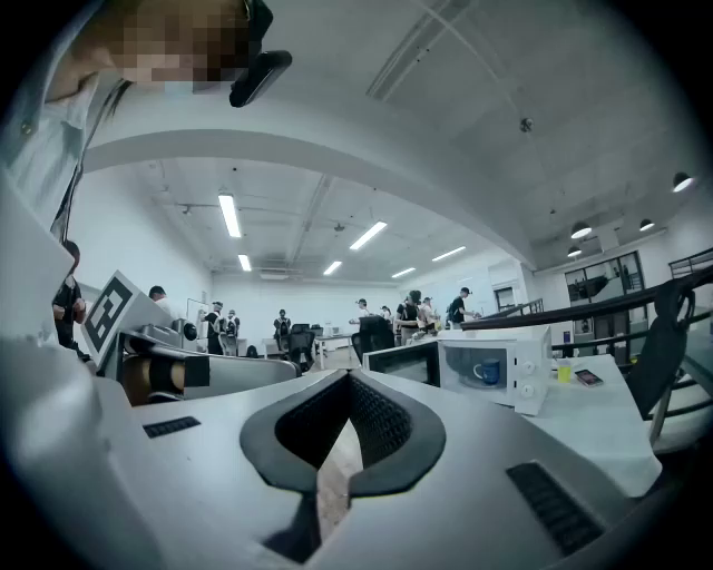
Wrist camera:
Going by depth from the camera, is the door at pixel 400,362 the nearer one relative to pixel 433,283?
Yes.

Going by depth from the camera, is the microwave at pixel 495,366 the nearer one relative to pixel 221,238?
Yes.

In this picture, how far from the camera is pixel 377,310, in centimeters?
It's 645.0 cm away.

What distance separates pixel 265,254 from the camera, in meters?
Around 5.040 m.

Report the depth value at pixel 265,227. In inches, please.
The depth is 143.9 in.

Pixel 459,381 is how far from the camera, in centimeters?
Somewhere near 61.9 cm.

